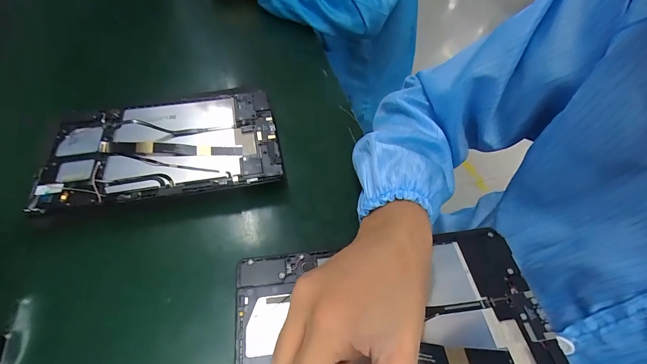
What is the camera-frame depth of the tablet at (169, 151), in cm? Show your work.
Edge pixels: (34, 182), (280, 146)
Physical size parallel to the image plane ≈ 27.5 cm
Apparent size = √((280 - 34)² + (182 - 146)²) = 249 px
Focal length ≈ 310 px
Depth = focal length · physical size / apparent size = 310 · 27.5 / 249 = 34.2 cm
